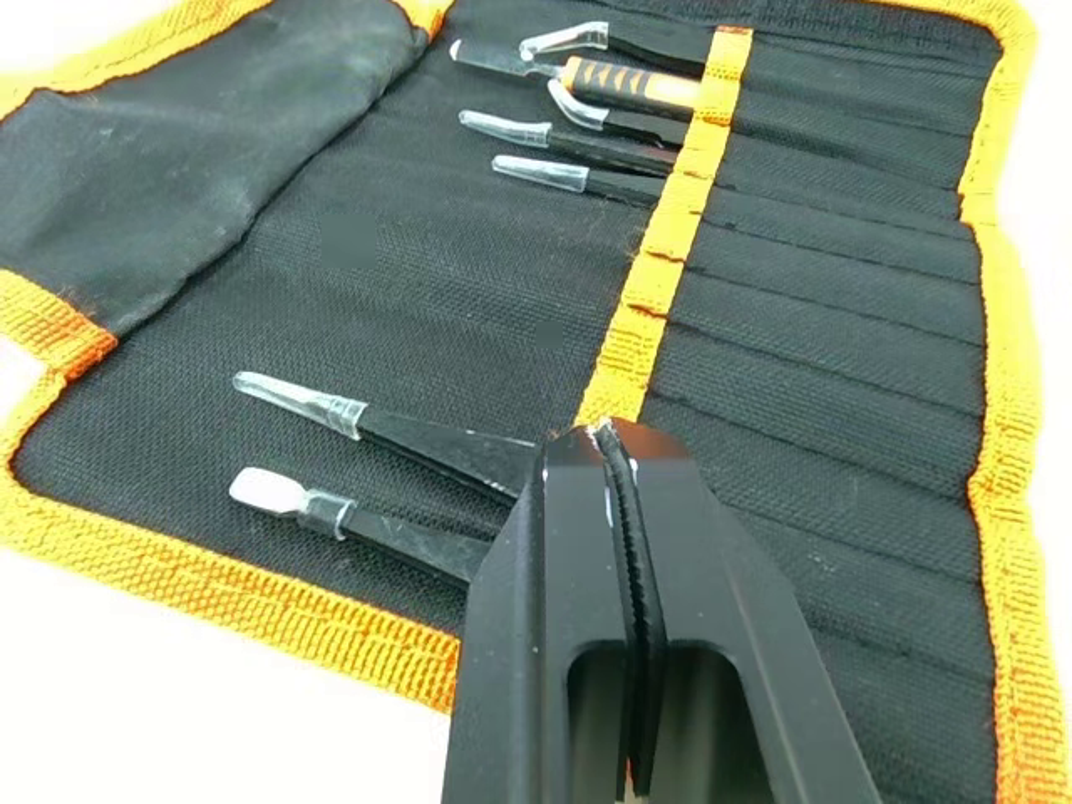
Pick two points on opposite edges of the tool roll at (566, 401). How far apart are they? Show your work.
Physical span ≈ 17.7 cm
Edges: (20, 401), (1035, 401)
Span in pixels = 1035 − 20 = 1015 px
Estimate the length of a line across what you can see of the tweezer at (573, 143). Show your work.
Physical span ≈ 5.7 cm
Edges: (460, 118), (672, 166)
Span in pixels = √((672 − 460)² + (166 − 118)²) = 217 px
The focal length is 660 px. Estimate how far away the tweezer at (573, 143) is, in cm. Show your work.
Distance = focal length × physical span / span in pixels = 660 × 5.7 / 217 = 17.3 cm
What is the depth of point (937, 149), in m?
0.163
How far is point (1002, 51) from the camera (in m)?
0.184
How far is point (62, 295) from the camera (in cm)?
12.1
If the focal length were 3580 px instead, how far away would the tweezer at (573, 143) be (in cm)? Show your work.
Distance = focal length × physical span / span in pixels = 3580 × 5.7 / 217 = 94.0 cm
